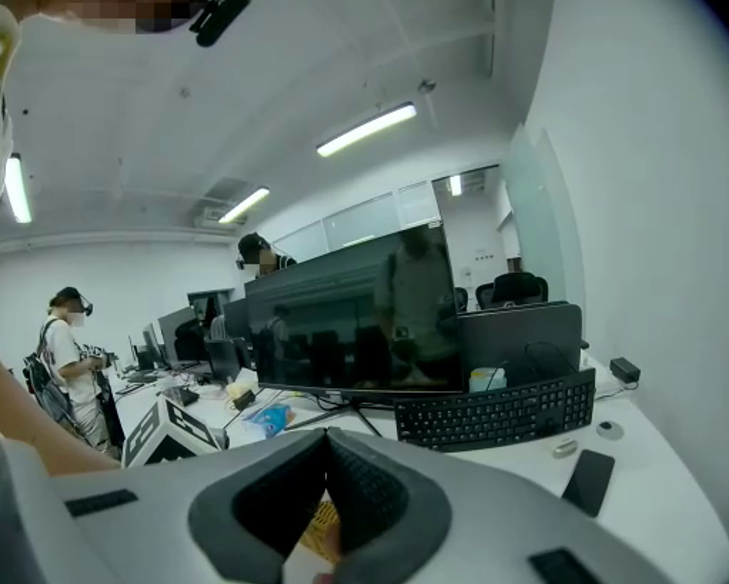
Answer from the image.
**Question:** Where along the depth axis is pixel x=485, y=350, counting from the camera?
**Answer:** Roughly 0.46 m.

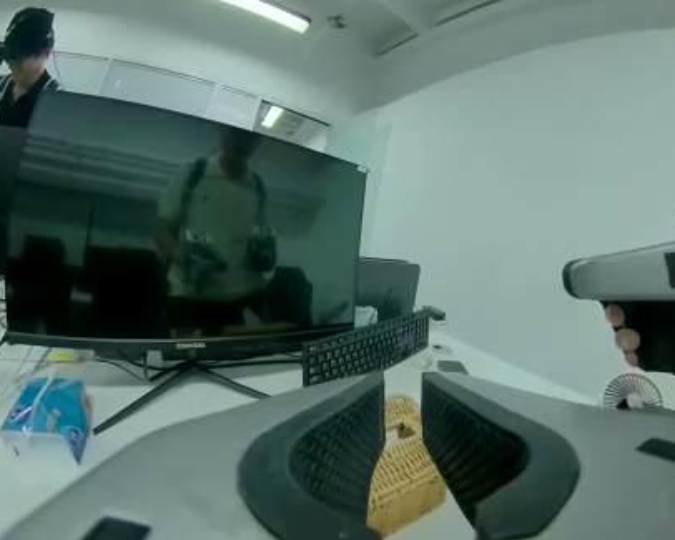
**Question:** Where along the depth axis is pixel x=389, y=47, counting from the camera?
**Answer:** Roughly 2.78 m.

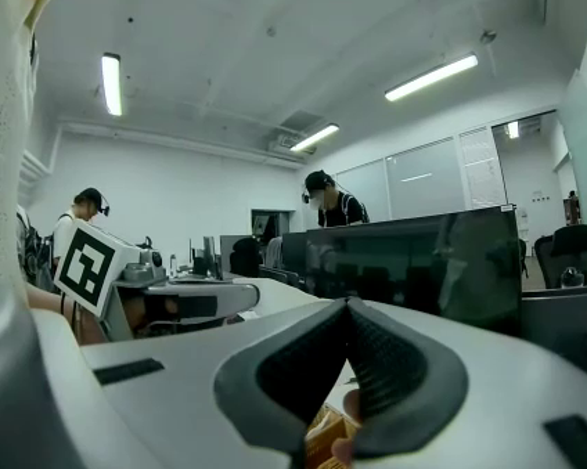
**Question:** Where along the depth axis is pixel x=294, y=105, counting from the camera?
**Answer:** Roughly 3.30 m.

